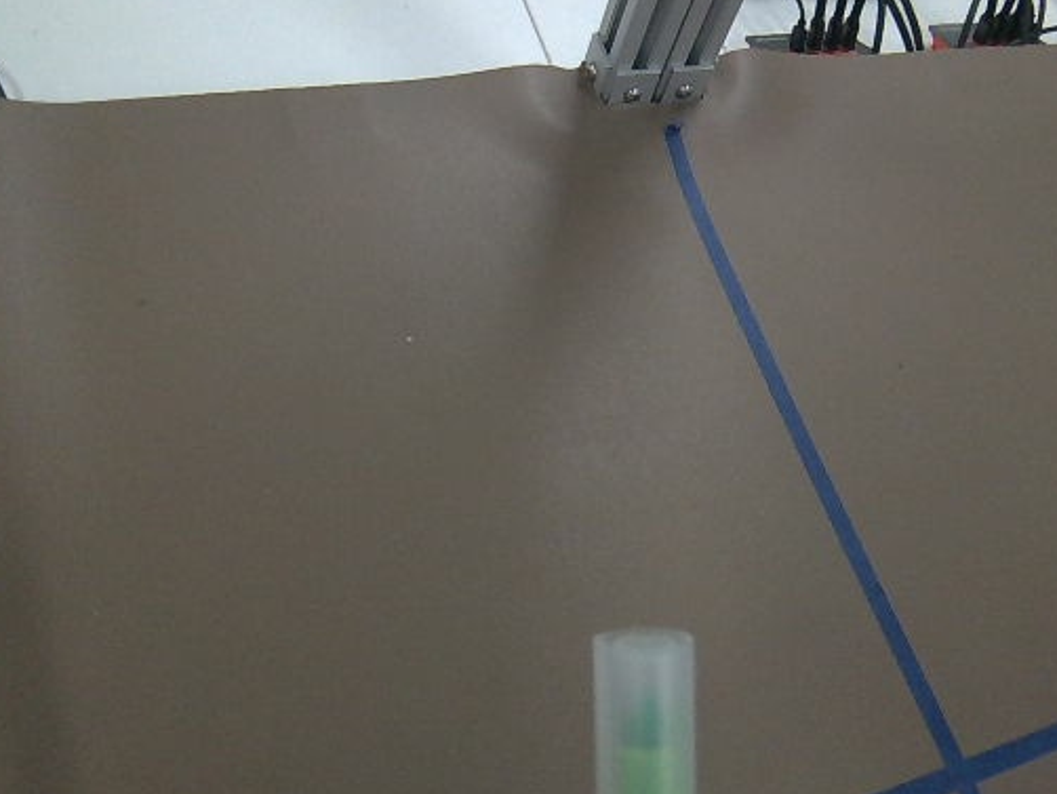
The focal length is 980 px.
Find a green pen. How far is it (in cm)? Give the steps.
Location: (643, 664)
Endpoints: (597, 765), (694, 764)
Span in the image = √((694 − 597)² + (765 − 764)²) = 97 px
Physical span ≈ 1.5 cm
Distance from the camera = focal length × physical span ÷ span in the image = 980 × 1.5 ÷ 97 = 15.2 cm
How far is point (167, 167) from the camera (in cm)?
45.6
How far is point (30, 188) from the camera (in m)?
0.434
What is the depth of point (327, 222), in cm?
46.3
